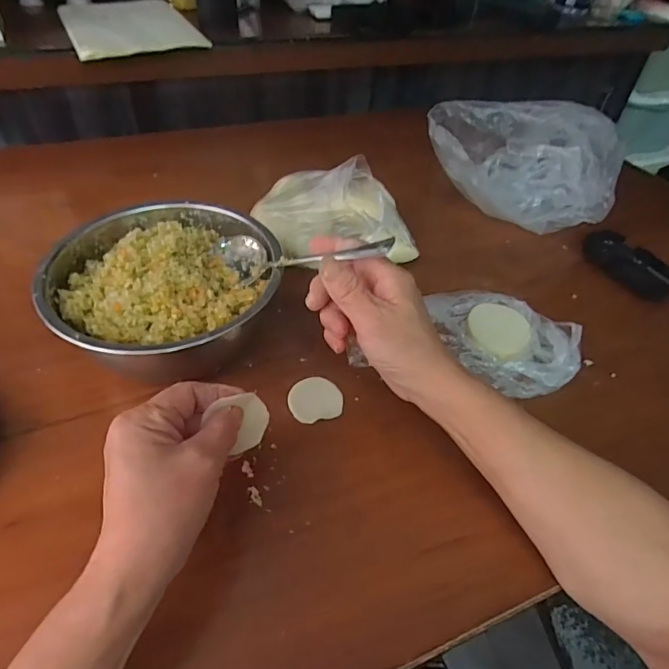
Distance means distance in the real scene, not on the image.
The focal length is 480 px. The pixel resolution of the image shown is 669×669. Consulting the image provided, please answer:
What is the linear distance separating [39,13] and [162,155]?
0.303 metres

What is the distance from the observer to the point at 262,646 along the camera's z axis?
0.950ft

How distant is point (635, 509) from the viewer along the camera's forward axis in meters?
0.282

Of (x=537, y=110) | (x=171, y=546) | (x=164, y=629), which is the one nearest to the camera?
(x=171, y=546)

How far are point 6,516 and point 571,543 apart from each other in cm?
37.1

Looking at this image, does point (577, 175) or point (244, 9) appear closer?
point (577, 175)

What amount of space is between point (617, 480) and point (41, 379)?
17.39 inches

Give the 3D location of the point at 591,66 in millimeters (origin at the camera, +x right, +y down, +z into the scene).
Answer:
(624, -652, 1124)

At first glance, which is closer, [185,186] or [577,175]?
[577,175]

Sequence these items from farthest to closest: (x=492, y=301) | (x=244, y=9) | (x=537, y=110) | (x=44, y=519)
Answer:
(x=244, y=9)
(x=537, y=110)
(x=492, y=301)
(x=44, y=519)

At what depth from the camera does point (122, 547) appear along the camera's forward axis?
0.242 m

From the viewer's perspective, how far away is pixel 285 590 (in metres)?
0.309

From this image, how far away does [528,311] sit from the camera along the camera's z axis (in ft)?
1.535

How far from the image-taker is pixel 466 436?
12.82 inches

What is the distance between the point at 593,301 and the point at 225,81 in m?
0.680

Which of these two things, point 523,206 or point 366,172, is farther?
point 523,206

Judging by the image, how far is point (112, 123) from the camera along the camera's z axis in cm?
78.8

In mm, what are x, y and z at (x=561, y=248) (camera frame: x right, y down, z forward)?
(285, -108, 586)

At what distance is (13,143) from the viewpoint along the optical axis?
29.89 inches

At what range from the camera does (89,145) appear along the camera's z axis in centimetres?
83.2

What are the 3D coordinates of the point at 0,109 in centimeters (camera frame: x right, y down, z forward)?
(-50.0, -33.8, 71.3)

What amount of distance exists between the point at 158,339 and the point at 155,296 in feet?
0.114

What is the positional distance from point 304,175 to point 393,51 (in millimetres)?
504
